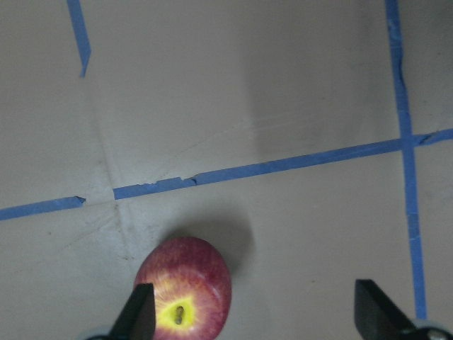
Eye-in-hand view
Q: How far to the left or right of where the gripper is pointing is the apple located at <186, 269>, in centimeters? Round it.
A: 4 cm to the left
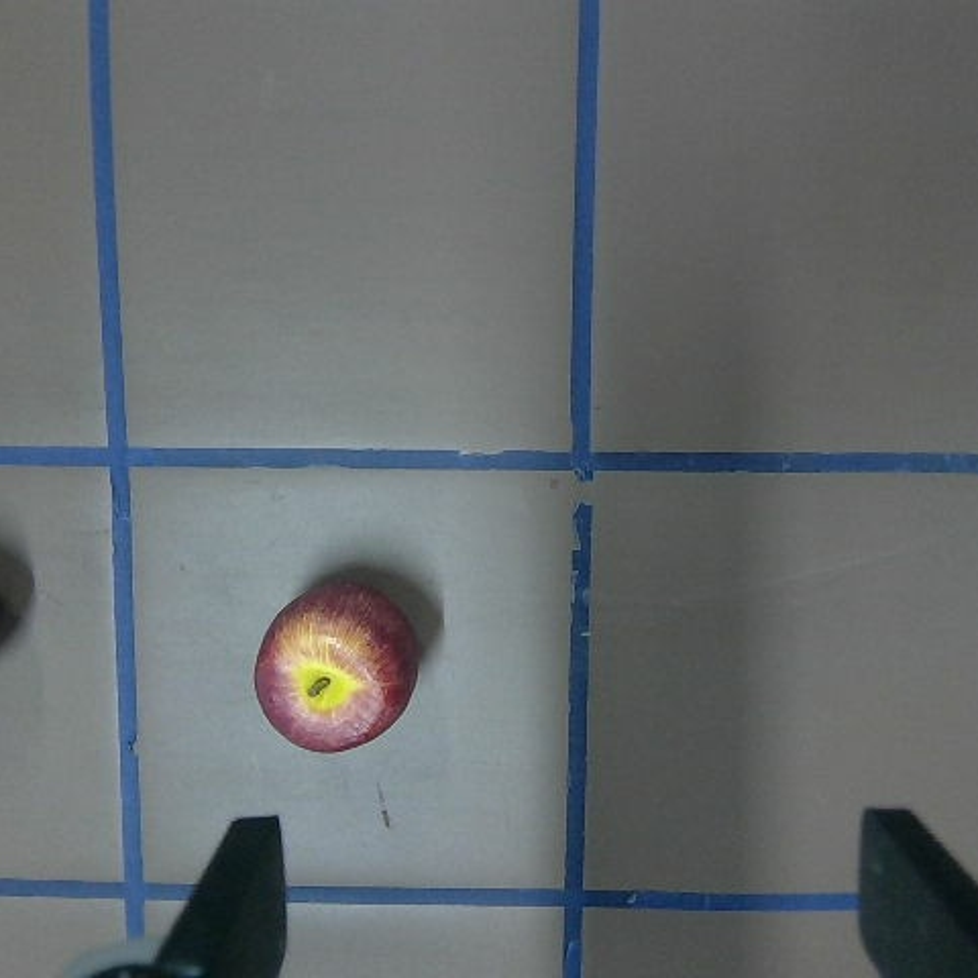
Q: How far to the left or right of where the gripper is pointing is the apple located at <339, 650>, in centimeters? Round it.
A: 9 cm to the left
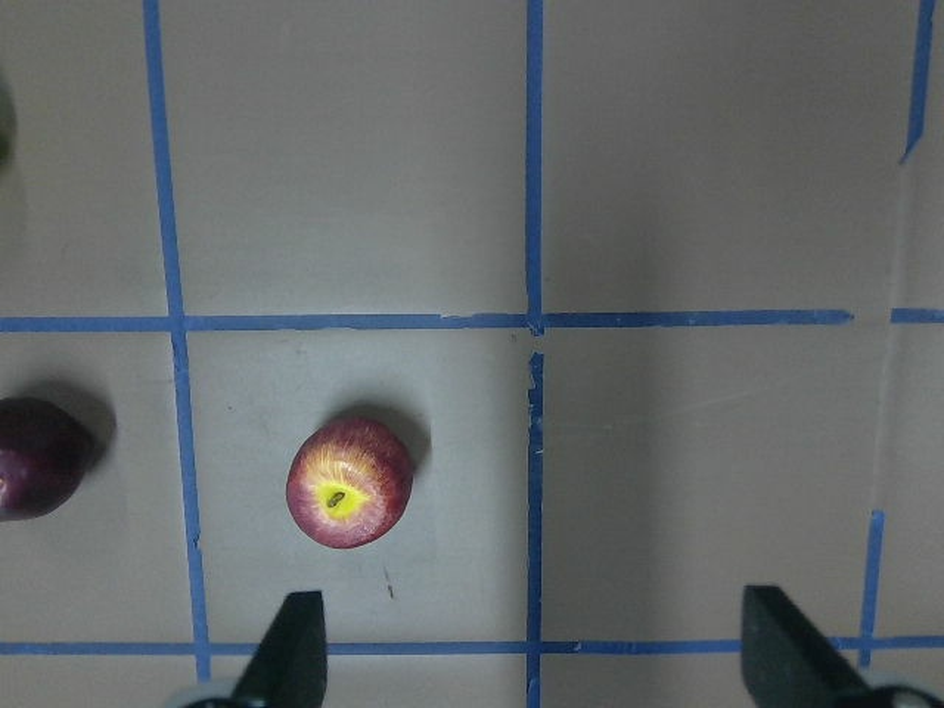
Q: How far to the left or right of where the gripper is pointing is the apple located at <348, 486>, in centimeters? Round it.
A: 9 cm to the left
